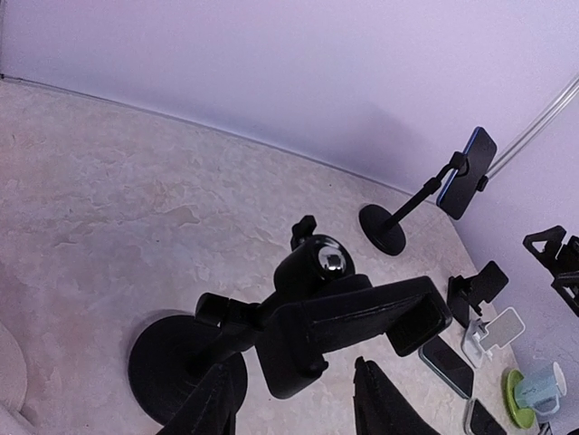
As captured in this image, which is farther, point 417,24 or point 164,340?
point 417,24

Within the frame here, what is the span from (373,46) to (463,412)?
641mm

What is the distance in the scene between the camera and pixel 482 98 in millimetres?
617

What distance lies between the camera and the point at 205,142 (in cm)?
48.3

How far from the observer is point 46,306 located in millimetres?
220

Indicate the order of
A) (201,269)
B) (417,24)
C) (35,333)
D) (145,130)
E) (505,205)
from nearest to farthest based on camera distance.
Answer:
(35,333)
(201,269)
(145,130)
(417,24)
(505,205)

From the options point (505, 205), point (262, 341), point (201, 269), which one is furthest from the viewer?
point (505, 205)

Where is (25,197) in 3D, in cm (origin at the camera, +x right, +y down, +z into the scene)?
(-28.6, -2.3, 26.2)

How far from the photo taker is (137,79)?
0.439 meters

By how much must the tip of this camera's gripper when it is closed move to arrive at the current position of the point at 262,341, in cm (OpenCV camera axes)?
(-1.0, -1.0, 0.7)

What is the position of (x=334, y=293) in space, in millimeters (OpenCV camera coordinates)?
(17, 29, 121)

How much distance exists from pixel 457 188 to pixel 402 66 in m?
0.254

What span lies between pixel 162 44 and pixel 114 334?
0.400 metres

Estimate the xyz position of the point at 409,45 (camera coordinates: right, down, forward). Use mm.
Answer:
(214, -309, 491)

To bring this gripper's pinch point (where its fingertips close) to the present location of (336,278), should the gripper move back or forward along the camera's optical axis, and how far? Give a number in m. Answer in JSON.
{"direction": "forward", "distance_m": 0.034}

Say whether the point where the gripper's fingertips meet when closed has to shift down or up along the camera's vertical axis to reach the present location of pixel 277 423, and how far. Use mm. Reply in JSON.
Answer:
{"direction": "down", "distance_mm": 153}

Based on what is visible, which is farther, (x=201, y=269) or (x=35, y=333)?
(x=201, y=269)

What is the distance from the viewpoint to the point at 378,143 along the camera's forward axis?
26.46 inches

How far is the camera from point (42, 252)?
0.803 feet

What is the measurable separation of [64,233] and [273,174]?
339 mm

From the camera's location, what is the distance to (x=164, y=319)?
10.63 inches

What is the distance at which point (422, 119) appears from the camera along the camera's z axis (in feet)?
2.101

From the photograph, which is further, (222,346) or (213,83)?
(213,83)

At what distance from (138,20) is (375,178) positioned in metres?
0.622

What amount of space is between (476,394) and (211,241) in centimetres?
53.2

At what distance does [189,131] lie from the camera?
0.479m

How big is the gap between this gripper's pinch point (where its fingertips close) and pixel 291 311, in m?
0.022
